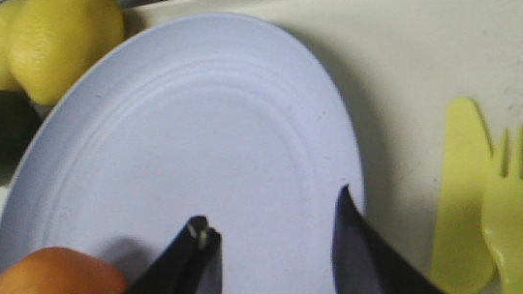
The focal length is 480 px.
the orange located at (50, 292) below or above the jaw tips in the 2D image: below
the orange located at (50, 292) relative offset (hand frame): 0.09 metres to the left, then 0.06 metres down, then 0.06 metres forward
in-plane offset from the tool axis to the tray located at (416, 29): 0.07 metres to the right, then 0.03 metres up
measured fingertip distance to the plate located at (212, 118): 0.15 metres
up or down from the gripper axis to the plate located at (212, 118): down
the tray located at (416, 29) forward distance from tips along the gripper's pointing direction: 0.12 metres
